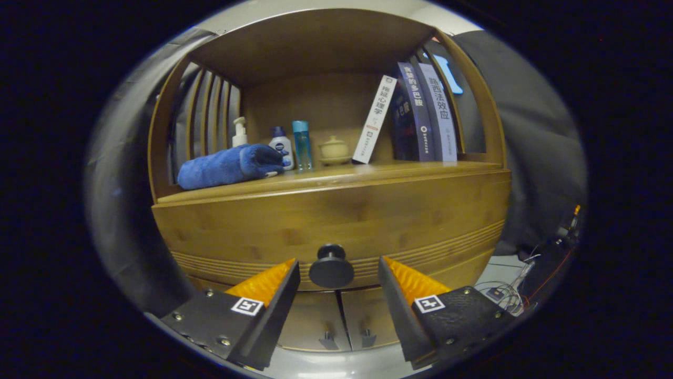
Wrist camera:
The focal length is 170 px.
Query: Say the depth of the closed drawer located at (337, 220).
1: 24.0 cm 2: 47.0 cm 3: 17.1 cm 4: 33.6 cm
Result: 3
Query: closer to camera: the rolled blue towel located at (228, 166) or the lidded cup located at (335, 150)?
1: the rolled blue towel 2: the lidded cup
Result: 1
Query: Which lies at a shorter distance from the camera: the countertop shelf located at (421, 169) or the pump bottle located at (240, 132)?
1: the countertop shelf 2: the pump bottle
Result: 1
Query: For this image, determine the depth of the spot at pixel (413, 75).
1: 15.9 cm 2: 25.1 cm 3: 10.1 cm
Result: 2
